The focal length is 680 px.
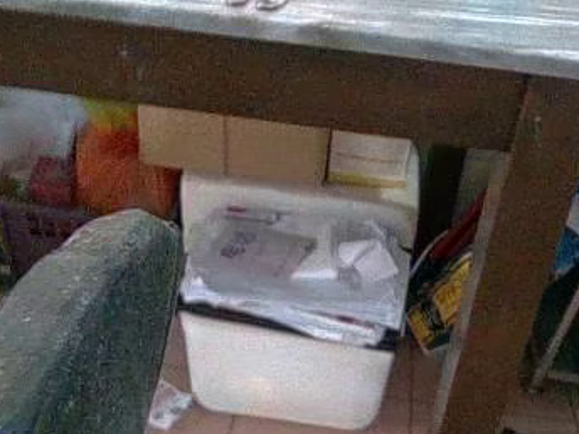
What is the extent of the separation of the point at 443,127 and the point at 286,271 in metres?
0.476

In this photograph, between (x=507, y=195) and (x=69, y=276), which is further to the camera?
(x=507, y=195)

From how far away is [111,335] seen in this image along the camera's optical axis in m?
0.077

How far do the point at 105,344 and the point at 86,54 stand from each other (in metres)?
0.516

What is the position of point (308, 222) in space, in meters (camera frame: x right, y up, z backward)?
(0.033, -0.008, -1.073)

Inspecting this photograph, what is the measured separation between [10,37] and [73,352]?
1.791 feet

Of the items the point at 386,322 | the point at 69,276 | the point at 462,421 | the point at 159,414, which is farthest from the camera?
the point at 159,414

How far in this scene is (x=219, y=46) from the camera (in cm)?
52.4

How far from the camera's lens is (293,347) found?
3.182 ft

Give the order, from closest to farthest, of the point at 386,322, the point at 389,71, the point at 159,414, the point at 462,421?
the point at 389,71 → the point at 462,421 → the point at 386,322 → the point at 159,414

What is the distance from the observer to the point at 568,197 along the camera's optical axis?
559 mm

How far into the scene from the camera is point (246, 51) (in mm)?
524

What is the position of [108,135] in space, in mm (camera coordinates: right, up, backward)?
(-304, 140, -1191)

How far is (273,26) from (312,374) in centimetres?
62.9

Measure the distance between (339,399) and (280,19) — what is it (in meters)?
0.688

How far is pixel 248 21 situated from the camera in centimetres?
49.4

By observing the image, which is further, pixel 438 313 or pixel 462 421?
pixel 438 313

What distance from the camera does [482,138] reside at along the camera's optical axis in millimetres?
545

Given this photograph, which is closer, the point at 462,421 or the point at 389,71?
the point at 389,71

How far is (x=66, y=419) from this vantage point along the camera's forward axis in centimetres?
6.7

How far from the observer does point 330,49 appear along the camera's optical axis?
512mm

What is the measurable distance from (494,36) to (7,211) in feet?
3.226

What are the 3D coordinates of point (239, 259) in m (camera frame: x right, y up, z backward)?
(-0.069, -0.061, -0.999)
